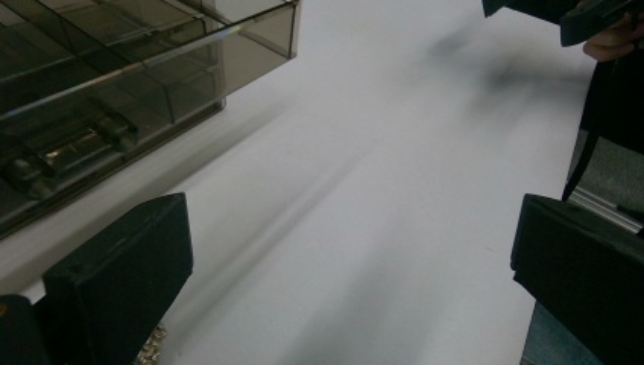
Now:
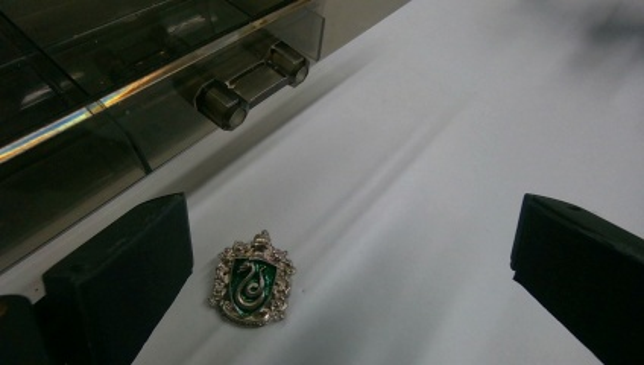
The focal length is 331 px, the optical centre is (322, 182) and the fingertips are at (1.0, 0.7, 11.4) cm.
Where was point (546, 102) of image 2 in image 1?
[447, 145]
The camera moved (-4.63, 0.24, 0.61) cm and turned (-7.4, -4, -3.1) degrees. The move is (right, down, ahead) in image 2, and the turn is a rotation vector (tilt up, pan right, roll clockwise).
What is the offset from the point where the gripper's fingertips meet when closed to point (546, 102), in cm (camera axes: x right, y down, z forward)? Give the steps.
Match in image 1: (447, 145)
Lens distortion: small
With the camera's turn undone = (447, 145) rotated by (7.4, 4, 3.1) degrees = (480, 107)
Disparity in x = 480 - 546 = -66 px
Pixels from centre = 480 - 322 = 158 px
Depth = (focal length * move right - pixels from centre * move ahead) / disparity = (331 * (-4.63) - 158 * 0.61) / (-66) = (-1532.53 - 96.38) / (-66) = -1628.91 / (-66) = 24.7 cm
Right of the camera ≈ 16.9 cm
Down from the camera ≈ -6.0 cm
From the fingertips = (right, down, depth) - fingertips = (16.9, -6.0, 24.7) - (1.0, 0.7, 11.4) = (15.9, -6.7, 13.3) cm
Is that point where the fingertips would close? no
